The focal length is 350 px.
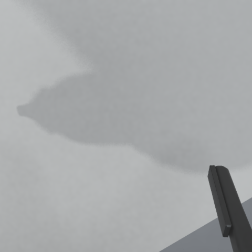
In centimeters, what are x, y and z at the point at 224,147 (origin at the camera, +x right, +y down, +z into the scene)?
(4.7, 1.0, 17.0)

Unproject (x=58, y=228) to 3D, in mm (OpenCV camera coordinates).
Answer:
(-41, 63, 210)

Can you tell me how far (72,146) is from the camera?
0.169 m

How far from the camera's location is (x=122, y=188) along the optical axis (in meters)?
0.188

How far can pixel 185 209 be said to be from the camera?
19.8 centimetres

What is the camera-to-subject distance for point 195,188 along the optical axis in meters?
0.188

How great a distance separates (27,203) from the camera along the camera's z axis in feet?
0.641

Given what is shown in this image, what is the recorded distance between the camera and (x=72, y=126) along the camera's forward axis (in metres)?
0.162

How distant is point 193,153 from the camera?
0.172 metres

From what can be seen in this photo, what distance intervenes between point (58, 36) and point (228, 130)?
0.088 metres

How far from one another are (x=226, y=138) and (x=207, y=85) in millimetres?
32

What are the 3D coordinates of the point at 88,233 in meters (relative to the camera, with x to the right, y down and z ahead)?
(-0.023, 0.067, 0.213)

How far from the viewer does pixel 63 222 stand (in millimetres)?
206

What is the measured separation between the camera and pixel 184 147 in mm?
170
